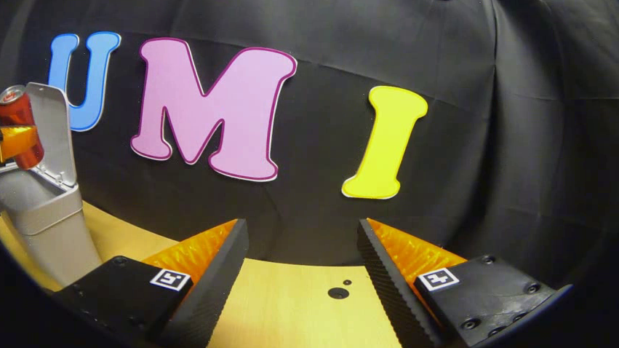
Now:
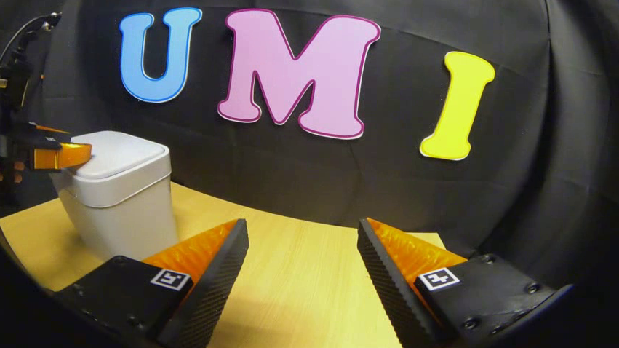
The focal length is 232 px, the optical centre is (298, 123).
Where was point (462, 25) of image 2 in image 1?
[393, 55]
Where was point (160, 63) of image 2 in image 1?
[80, 90]
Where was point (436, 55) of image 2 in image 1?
[359, 90]
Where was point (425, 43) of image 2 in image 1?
[347, 77]
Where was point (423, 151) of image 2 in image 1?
[346, 191]
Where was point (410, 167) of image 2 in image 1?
[332, 208]
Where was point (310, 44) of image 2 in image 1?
[220, 80]
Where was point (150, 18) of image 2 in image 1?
[75, 40]
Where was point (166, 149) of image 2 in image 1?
[75, 185]
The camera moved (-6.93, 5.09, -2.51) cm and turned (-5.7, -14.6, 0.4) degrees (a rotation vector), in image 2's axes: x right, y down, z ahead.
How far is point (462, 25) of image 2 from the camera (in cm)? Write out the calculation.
In image 1: (393, 55)
Lens distortion: too large to triangulate
Depth ≈ 41.3 cm
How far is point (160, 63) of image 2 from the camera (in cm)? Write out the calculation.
In image 1: (80, 90)
Lens distortion: too large to triangulate
Depth ≈ 55.4 cm
